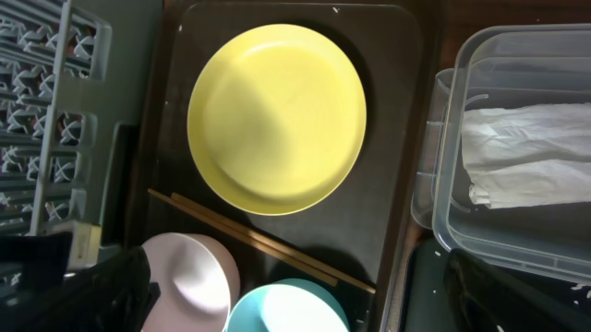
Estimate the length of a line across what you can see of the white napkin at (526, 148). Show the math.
True size ≈ 7.8 cm
Edge pixels: (524, 107), (531, 205)
Size in pixels = sqrt((531 - 524)^2 + (205 - 107)^2) = 98 px
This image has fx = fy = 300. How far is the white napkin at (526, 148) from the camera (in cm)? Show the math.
Depth = focal length * true size / size in pixels = 300 * 7.8 / 98 = 23.9 cm
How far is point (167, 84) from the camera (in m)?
0.354
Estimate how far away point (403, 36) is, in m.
0.274
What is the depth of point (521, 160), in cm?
22.9
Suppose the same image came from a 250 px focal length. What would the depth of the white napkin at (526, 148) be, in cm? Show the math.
Depth = focal length * true size / size in pixels = 250 * 7.8 / 98 = 19.9 cm
